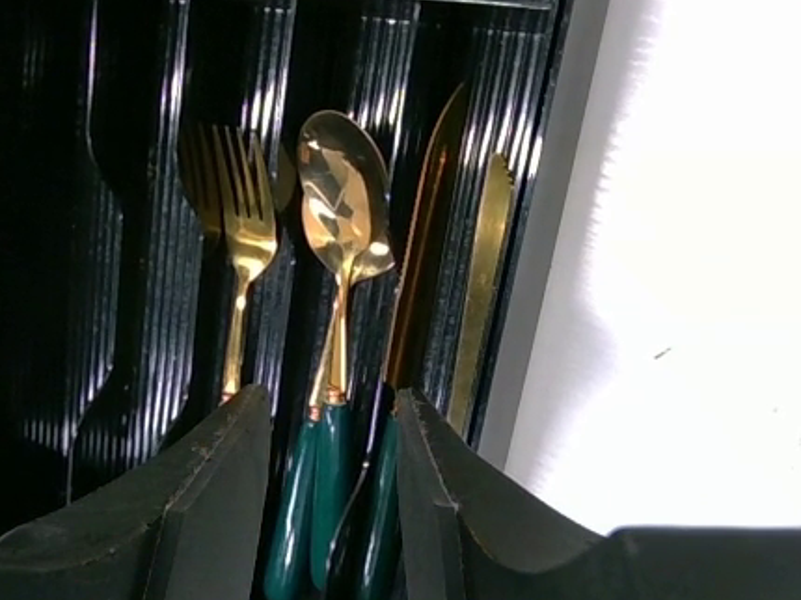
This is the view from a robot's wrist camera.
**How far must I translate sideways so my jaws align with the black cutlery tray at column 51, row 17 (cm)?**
11.7 cm to the left

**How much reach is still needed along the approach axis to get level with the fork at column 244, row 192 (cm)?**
About 12.6 cm

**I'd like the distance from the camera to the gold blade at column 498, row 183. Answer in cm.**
About 23.9 cm

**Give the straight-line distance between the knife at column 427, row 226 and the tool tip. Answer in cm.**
About 11.2 cm

